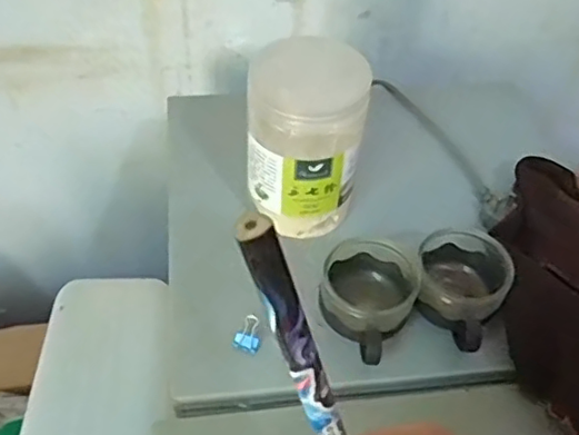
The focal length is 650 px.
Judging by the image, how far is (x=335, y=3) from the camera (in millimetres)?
786

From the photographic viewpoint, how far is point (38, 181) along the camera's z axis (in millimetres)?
938

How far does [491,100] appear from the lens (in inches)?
29.49

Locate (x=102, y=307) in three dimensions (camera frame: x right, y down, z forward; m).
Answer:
(-0.178, 0.086, 0.613)

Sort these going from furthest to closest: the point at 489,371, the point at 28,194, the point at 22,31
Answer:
1. the point at 28,194
2. the point at 22,31
3. the point at 489,371

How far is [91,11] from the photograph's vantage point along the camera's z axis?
0.736 meters

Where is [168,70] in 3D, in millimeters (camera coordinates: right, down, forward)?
(-151, -183, 810)

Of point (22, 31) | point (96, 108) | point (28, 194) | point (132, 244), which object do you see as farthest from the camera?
point (132, 244)

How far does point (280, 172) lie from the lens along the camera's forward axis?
0.539 metres

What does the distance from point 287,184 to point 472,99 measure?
29.8 cm

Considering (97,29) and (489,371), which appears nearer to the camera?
(489,371)

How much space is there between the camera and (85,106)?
0.844 m

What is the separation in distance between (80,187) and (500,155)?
0.594m

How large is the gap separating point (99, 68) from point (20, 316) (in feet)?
1.803

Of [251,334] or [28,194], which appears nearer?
[251,334]

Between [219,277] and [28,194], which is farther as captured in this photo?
[28,194]

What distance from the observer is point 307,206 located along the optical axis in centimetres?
56.3

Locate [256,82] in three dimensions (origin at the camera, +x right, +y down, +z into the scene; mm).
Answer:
(-26, -104, 503)

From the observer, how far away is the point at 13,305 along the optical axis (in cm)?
111.3

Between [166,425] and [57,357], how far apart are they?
0.146 meters

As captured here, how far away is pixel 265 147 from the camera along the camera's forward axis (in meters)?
0.527

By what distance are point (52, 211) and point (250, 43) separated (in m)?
0.419

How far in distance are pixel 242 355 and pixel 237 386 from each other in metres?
0.024
